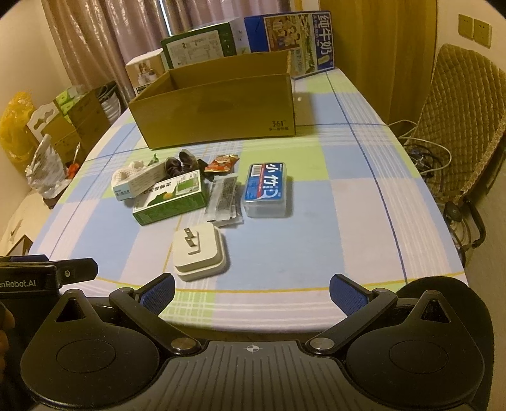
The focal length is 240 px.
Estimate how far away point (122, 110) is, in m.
1.556
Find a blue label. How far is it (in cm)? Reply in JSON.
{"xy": [264, 184], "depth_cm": 31.7}
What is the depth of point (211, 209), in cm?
32.0
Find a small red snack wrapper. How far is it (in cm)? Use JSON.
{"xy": [224, 163], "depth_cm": 38.7}
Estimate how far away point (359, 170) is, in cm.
35.2
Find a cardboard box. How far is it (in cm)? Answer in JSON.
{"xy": [236, 96], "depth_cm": 38.3}
